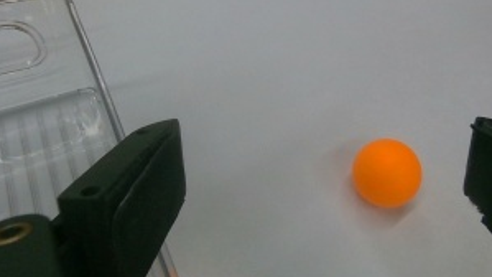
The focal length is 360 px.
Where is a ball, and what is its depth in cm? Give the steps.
Position in the image: (385, 170)
Endpoints: (352, 173), (422, 173)
Span in the image = 422 - 352 = 70 px
Physical span ≈ 3.8 cm
Depth = focal length × physical span / span in the image = 360 × 3.8 / 70 = 19.5 cm
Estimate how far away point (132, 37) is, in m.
0.273
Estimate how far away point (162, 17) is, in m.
0.292
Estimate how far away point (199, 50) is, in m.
0.277
